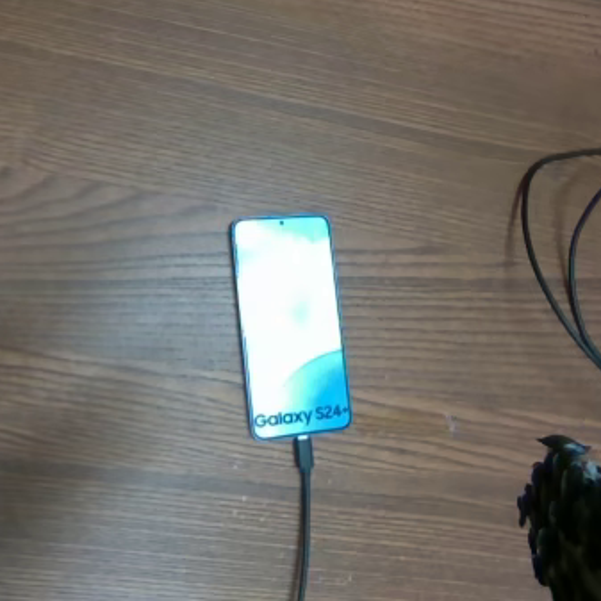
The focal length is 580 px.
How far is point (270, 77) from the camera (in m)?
0.446
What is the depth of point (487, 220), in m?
0.470
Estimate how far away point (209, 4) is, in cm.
44.3
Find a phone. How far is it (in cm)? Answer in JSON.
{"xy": [282, 243], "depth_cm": 42.1}
